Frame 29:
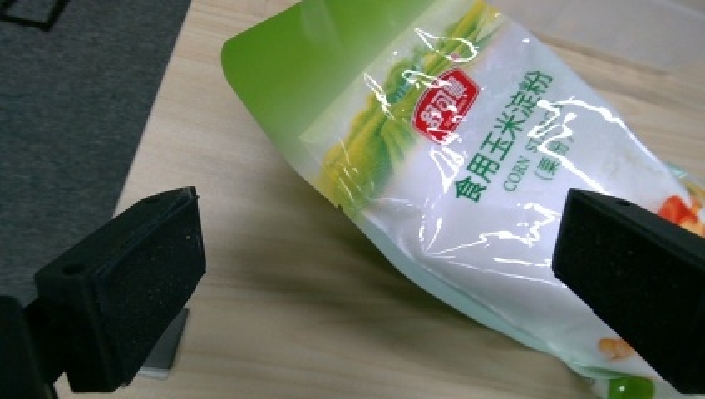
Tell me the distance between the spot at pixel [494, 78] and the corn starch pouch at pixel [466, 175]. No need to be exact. 2in
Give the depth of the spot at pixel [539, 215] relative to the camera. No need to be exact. 5in
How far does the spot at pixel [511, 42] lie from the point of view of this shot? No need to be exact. 6in
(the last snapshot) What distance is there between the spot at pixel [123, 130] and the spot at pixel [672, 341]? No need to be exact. 36in
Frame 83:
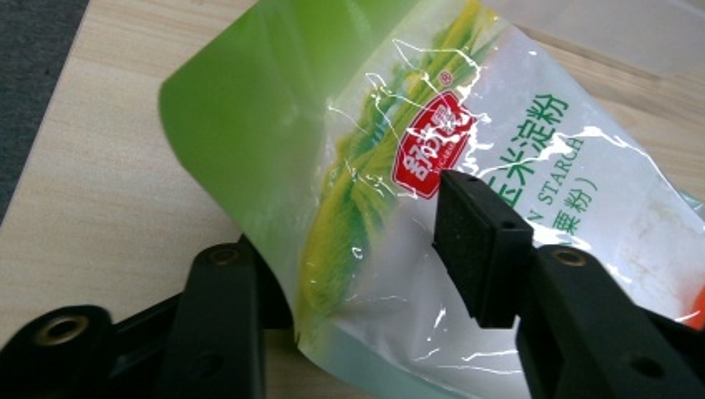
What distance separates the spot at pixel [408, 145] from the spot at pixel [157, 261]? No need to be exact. 3in
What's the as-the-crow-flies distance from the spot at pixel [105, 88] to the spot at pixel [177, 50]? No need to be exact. 1in
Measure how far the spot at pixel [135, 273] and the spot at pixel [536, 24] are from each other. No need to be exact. 9in
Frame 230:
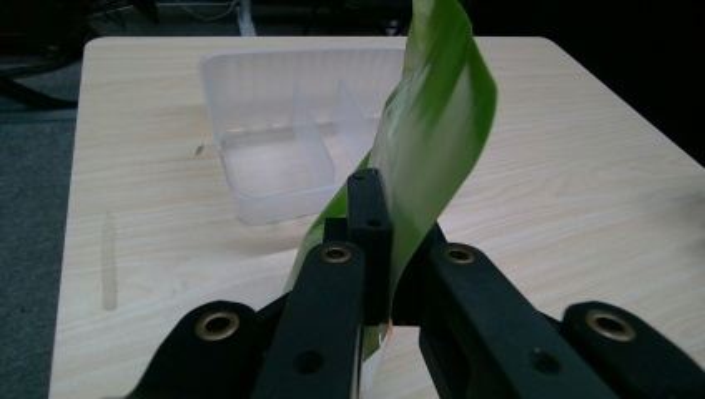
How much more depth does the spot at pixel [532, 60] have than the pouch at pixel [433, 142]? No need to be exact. 22in
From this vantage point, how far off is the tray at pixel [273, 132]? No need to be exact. 16in
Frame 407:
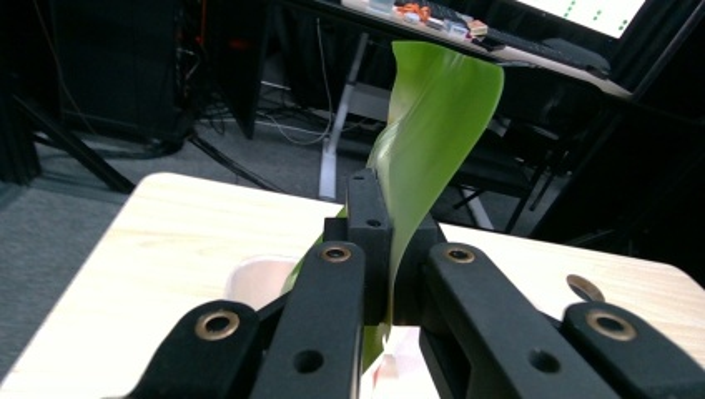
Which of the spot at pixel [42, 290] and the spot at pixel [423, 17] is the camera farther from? the spot at pixel [423, 17]
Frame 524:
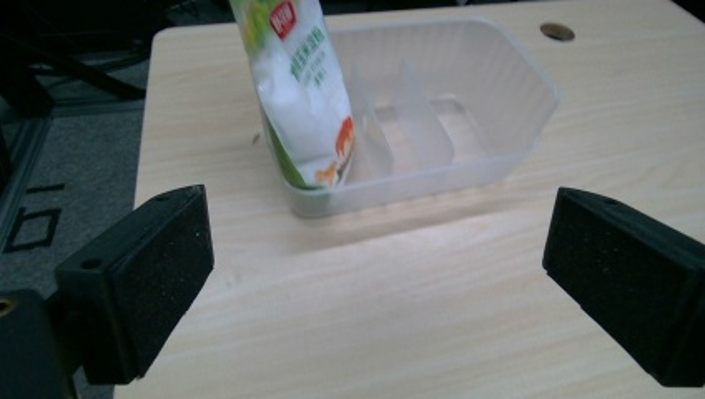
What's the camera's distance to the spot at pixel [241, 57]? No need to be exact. 17in
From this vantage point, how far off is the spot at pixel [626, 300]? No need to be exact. 3in
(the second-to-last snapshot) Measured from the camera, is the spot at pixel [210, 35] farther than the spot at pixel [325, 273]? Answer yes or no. yes
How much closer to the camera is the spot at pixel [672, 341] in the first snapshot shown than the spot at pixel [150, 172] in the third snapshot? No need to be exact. 11in
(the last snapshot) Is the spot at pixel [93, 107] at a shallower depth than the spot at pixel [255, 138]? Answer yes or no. no
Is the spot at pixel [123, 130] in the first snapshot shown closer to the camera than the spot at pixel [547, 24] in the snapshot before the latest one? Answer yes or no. yes
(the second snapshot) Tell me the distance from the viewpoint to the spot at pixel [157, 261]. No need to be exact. 4in
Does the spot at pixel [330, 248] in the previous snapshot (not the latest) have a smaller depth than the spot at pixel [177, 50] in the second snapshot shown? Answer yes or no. yes
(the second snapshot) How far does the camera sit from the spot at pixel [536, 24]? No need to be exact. 8in
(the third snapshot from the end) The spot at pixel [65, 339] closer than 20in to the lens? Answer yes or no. yes
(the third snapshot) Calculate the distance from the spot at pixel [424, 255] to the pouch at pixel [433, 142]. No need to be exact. 1in
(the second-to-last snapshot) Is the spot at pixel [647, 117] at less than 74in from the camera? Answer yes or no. yes
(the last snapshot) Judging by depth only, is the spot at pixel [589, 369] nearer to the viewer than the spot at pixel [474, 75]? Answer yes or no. yes
